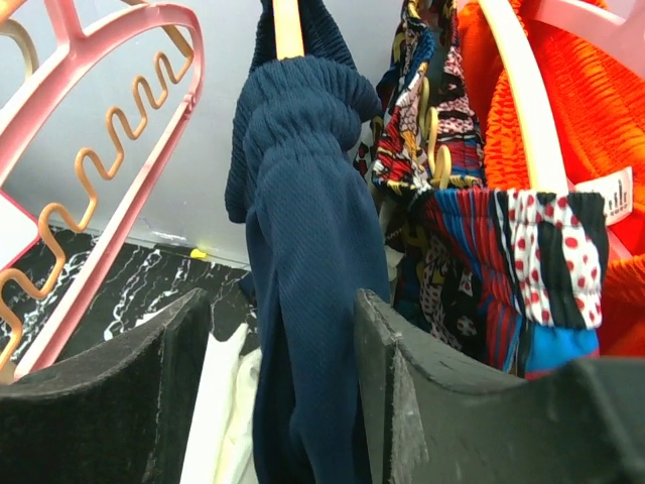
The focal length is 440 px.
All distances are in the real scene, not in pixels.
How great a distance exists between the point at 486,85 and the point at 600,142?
0.106 metres

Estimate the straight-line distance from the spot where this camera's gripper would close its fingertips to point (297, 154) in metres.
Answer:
0.053

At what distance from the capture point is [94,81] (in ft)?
1.865

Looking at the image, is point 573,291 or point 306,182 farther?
point 306,182

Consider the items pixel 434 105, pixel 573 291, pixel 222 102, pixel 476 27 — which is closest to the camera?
pixel 573 291

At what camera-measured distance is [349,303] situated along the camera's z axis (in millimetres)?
148

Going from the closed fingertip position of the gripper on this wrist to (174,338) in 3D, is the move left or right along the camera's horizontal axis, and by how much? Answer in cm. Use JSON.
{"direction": "left", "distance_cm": 2.0}

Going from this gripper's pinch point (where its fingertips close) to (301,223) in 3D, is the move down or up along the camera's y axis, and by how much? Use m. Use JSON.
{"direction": "up", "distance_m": 0.026}

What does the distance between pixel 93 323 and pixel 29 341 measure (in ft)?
0.300

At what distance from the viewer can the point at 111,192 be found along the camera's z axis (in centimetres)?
71.7

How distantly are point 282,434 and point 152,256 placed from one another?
635 mm

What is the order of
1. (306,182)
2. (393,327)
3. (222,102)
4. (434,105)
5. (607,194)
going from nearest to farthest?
1. (393,327)
2. (306,182)
3. (607,194)
4. (434,105)
5. (222,102)

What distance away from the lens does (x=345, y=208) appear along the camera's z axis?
16.1 cm

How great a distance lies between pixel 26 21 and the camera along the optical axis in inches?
20.69

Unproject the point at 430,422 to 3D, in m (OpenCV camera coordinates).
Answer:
(0.015, 0.026, 0.063)

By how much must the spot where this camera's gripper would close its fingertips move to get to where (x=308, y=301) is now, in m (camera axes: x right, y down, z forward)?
(0.010, 0.001, -0.005)

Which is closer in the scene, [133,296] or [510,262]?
[510,262]

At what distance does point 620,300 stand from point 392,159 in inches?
5.22

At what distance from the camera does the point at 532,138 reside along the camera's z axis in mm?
147

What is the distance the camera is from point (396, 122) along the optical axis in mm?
266

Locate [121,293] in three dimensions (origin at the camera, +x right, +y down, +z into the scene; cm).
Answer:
(-31.9, 8.2, 67.6)

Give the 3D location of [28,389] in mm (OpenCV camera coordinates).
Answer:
(-41, 21, 58)

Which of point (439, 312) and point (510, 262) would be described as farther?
point (439, 312)

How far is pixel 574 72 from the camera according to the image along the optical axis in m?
0.286

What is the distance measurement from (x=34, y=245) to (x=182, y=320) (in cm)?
78.5

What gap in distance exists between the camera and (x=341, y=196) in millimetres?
159
